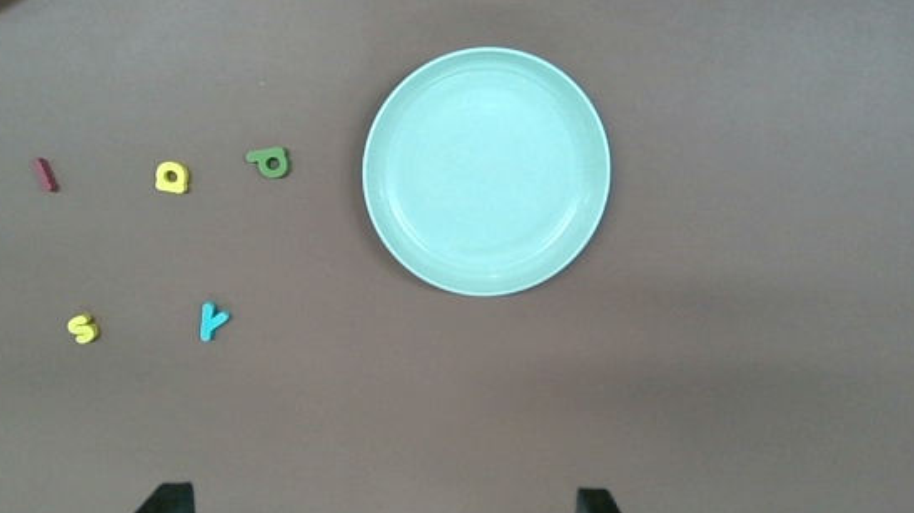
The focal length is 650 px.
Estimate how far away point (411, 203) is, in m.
0.54
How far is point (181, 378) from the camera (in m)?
0.59
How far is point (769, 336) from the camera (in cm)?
57.2
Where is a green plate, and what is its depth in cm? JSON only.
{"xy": [488, 172], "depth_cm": 54.0}
